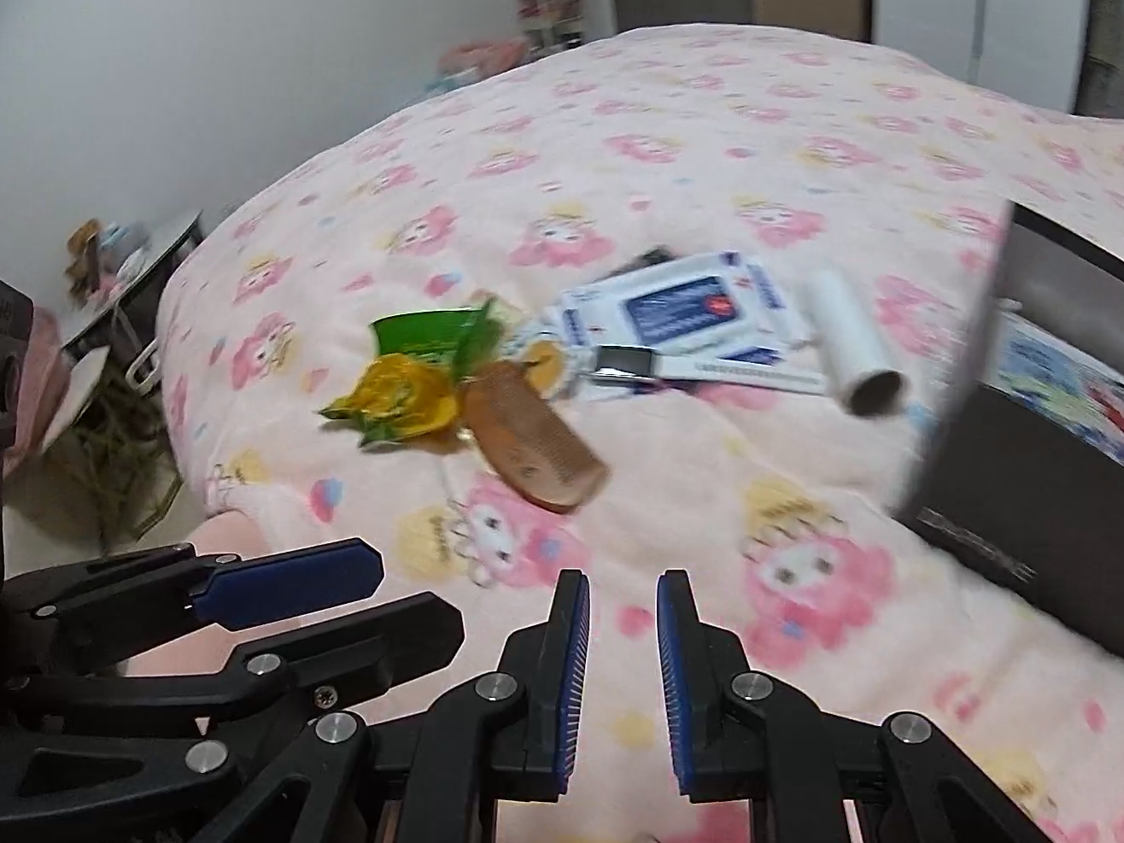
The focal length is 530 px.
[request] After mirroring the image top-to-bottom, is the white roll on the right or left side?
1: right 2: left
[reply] 1: right
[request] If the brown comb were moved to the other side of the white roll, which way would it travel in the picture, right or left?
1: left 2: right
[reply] 2: right
